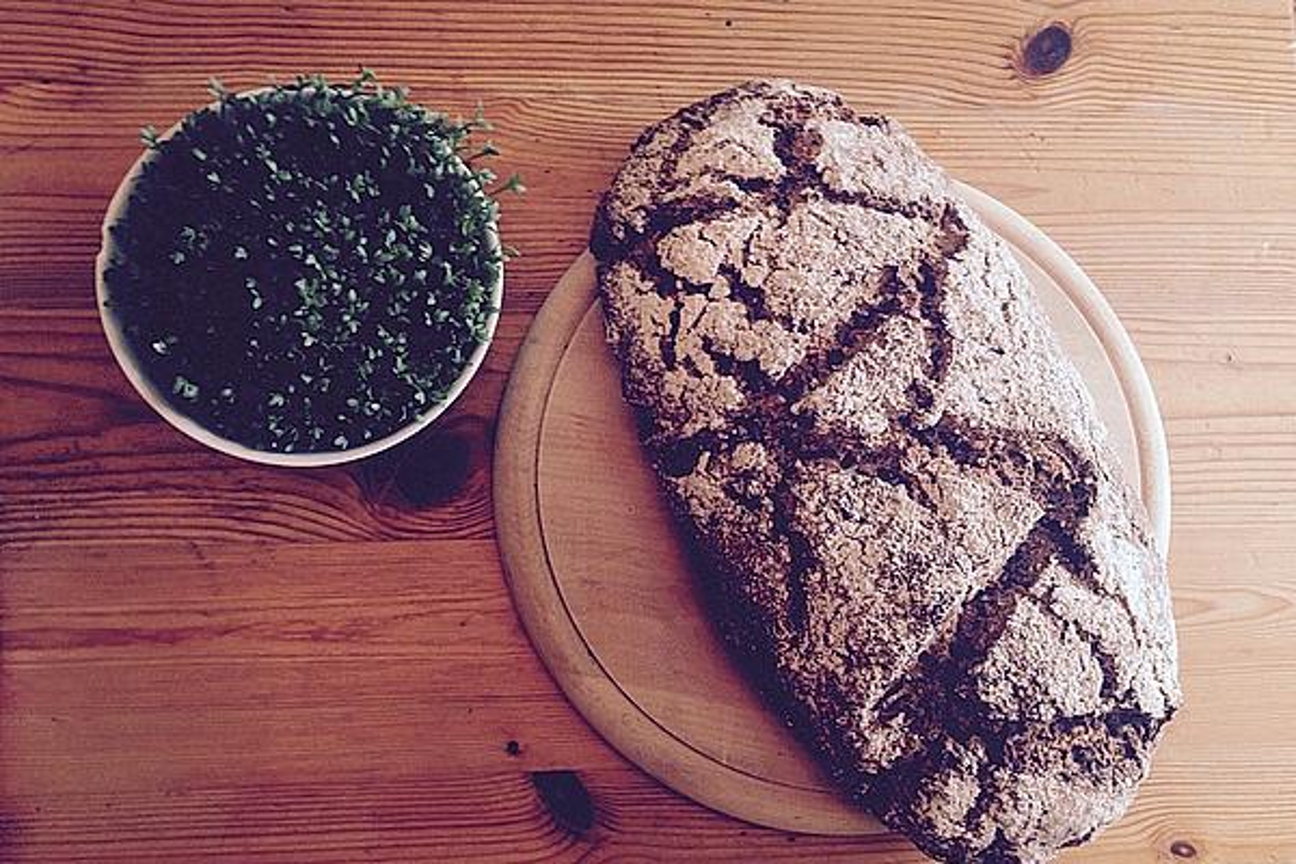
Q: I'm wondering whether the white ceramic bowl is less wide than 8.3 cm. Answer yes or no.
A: no
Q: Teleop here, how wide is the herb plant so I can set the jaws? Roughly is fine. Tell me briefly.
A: Something like 15 cm.
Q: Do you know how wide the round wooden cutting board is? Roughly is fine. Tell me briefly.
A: Close to 27 cm.
